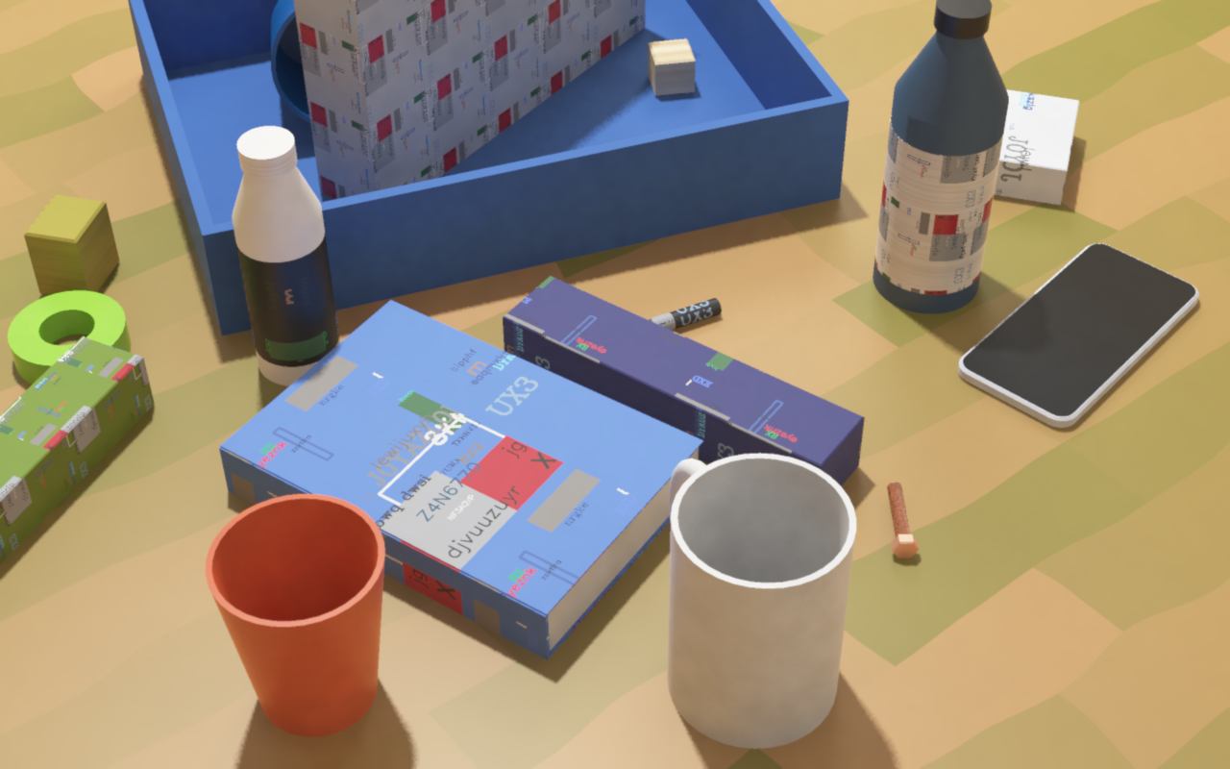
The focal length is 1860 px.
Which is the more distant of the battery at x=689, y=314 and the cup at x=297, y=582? That's the battery.
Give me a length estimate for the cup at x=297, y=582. That's around 11.3 centimetres.
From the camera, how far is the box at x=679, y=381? Looks like 101.3 centimetres.
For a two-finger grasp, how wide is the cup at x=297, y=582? That'd be about 7.4 centimetres.
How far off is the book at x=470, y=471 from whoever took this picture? About 96.8 centimetres.
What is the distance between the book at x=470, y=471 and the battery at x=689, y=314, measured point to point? Just about 19.6 centimetres.
